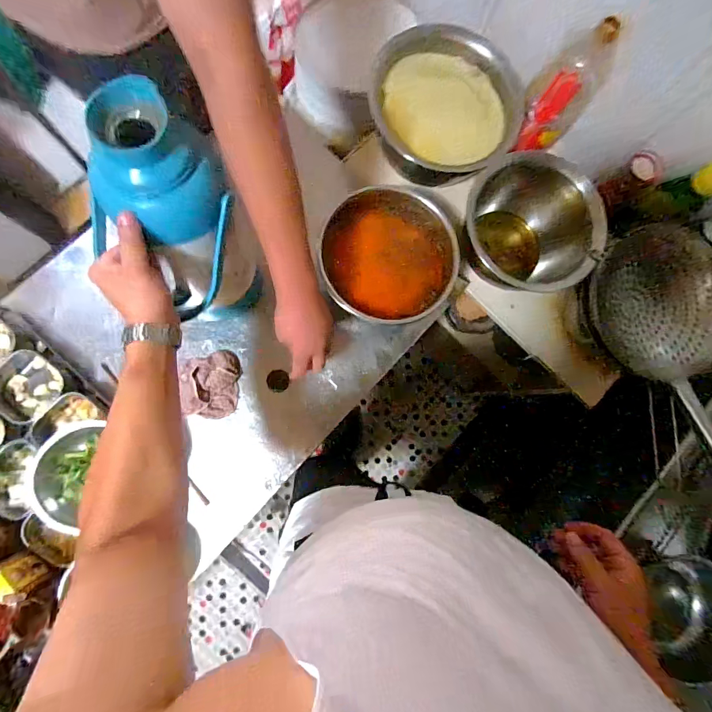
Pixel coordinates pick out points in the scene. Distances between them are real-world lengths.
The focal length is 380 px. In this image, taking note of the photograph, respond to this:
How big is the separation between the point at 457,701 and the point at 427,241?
653mm

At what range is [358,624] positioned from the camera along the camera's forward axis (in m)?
0.240

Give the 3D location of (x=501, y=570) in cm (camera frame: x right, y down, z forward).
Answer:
(12.2, 18.0, 32.3)

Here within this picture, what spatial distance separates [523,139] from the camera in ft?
2.580

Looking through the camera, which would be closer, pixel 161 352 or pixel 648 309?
pixel 161 352

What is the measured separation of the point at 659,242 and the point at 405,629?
2.905 feet

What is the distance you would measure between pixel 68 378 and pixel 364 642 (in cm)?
68.1

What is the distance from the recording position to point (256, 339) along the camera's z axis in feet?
2.366

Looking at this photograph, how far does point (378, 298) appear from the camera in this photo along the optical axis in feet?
2.413

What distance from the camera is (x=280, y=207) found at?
1.626ft

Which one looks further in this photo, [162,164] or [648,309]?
[648,309]

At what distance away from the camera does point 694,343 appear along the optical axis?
71.9 cm

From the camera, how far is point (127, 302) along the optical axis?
0.446m

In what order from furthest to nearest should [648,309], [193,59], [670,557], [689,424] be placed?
[670,557], [648,309], [689,424], [193,59]

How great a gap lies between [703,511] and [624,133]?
796 mm

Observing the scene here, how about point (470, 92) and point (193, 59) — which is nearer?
point (193, 59)

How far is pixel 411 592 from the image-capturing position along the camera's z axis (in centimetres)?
27.6

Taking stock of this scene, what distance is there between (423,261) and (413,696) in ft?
2.104

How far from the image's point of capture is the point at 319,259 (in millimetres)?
676

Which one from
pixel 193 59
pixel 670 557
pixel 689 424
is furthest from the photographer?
pixel 670 557

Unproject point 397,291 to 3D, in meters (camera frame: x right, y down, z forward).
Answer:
(0.080, -0.124, 0.736)

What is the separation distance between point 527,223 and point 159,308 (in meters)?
0.759

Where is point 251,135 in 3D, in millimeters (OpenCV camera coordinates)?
(-122, -257, 448)
